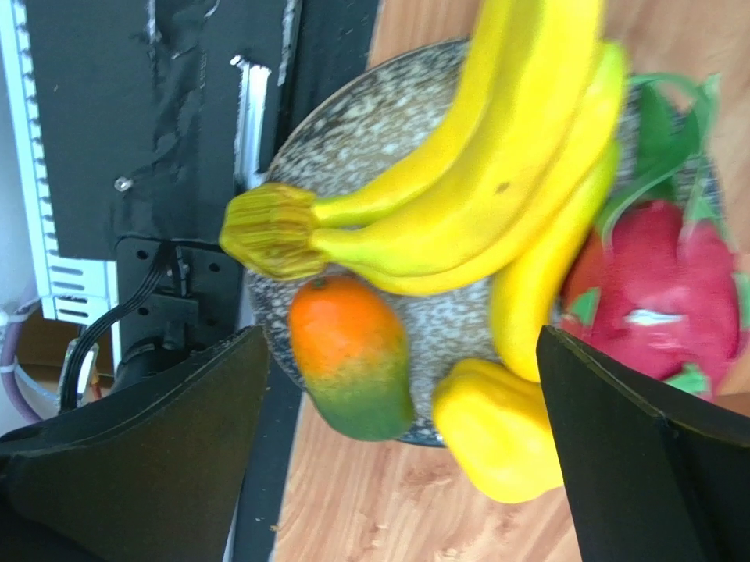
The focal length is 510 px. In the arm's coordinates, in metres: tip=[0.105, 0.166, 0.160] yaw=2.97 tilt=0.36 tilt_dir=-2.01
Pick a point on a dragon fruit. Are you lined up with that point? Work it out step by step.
Dragon fruit: pixel (661, 293)
Going straight down, the gripper lands at: (382, 213)
Gap right in the picture ≈ 0.122 m
Gap up in the picture ≈ -0.031 m
Picture right, in the arm's axes = (cos(yaw), sin(yaw)) = (cos(2.97), sin(2.97)) = (-0.985, 0.171)
Picture up, in the arm's axes = (-sin(yaw), cos(yaw)) = (-0.171, -0.985)
Move = gap right × picture right + gap up × picture up = 0.122 × (-0.985, 0.171) + (-0.031) × (-0.171, -0.985) = (-0.115, 0.051) m
Goal = tip + move = (0.105, 0.166) + (-0.115, 0.051) = (-0.010, 0.217) m
Length of the move = √((-0.115)² + 0.051²) = 0.126 m
Lined up (within 0.02 m)? 0.126 ≥ 0.02, so no
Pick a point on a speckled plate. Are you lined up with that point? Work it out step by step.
Speckled plate: pixel (379, 129)
Going straight down, the gripper lands at: (382, 213)
Gap right in the picture ≈ 0.002 m
Gap up in the picture ≈ 0.026 m
Picture right, in the arm's axes = (cos(yaw), sin(yaw)) = (cos(2.97), sin(2.97)) = (-0.985, 0.171)
Picture up, in the arm's axes = (-sin(yaw), cos(yaw)) = (-0.171, -0.985)
Move = gap right × picture right + gap up × picture up = 0.002 × (-0.985, 0.171) + 0.026 × (-0.171, -0.985) = (-0.006, -0.025) m
Goal = tip + move = (0.105, 0.166) + (-0.006, -0.025) = (0.099, 0.141) m
Length of the move = √((-0.006)² + (-0.025)²) = 0.026 m
Lined up (within 0.02 m)? 0.026 ≥ 0.02, so no
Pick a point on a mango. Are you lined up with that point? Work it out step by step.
Mango: pixel (350, 357)
Going straight down, the gripper lands at: (382, 213)
Gap right in the picture ≈ -0.020 m
Gap up in the picture ≈ -0.082 m
Picture right, in the arm's axes = (cos(yaw), sin(yaw)) = (cos(2.97), sin(2.97)) = (-0.985, 0.171)
Picture up, in the arm's axes = (-sin(yaw), cos(yaw)) = (-0.171, -0.985)
Move = gap right × picture right + gap up × picture up = -0.020 × (-0.985, 0.171) + (-0.082) × (-0.171, -0.985) = (0.034, 0.077) m
Goal = tip + move = (0.105, 0.166) + (0.034, 0.077) = (0.139, 0.243) m
Length of the move = √(0.034² + 0.077²) = 0.084 m
Lined up (within 0.02 m)? 0.084 ≥ 0.02, so no
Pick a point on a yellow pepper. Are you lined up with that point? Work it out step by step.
Yellow pepper: pixel (496, 433)
Going straight down, the gripper lands at: (382, 213)
Gap right in the picture ≈ 0.062 m
Gap up in the picture ≈ -0.140 m
Picture right, in the arm's axes = (cos(yaw), sin(yaw)) = (cos(2.97), sin(2.97)) = (-0.985, 0.171)
Picture up, in the arm's axes = (-sin(yaw), cos(yaw)) = (-0.171, -0.985)
Move = gap right × picture right + gap up × picture up = 0.062 × (-0.985, 0.171) + (-0.140) × (-0.171, -0.985) = (-0.037, 0.149) m
Goal = tip + move = (0.105, 0.166) + (-0.037, 0.149) = (0.068, 0.315) m
Length of the move = √((-0.037)² + 0.149²) = 0.154 m
Lined up (within 0.02 m)? 0.154 ≥ 0.02, so no
